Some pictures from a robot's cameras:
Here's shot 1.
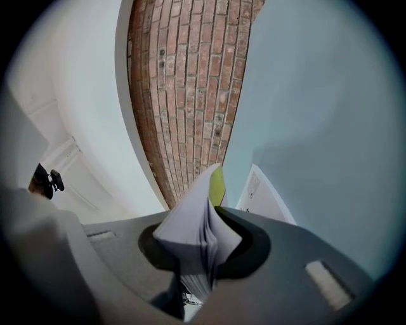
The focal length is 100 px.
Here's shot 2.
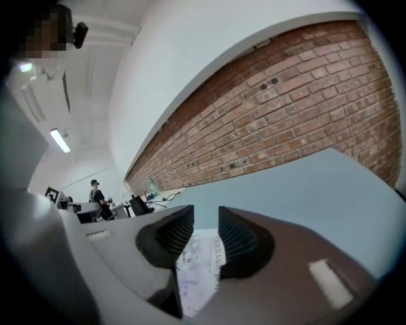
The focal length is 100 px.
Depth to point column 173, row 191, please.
Approximately 1.082 m.

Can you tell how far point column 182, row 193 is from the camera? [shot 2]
Approximately 0.849 m.

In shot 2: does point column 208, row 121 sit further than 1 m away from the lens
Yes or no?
No.

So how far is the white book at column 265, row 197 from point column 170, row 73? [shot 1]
Approximately 0.644 m.

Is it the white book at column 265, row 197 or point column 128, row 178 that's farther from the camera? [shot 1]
Point column 128, row 178.

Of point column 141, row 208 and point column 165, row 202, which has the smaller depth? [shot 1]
Point column 165, row 202.

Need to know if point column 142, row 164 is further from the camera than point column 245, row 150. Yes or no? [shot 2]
Yes.

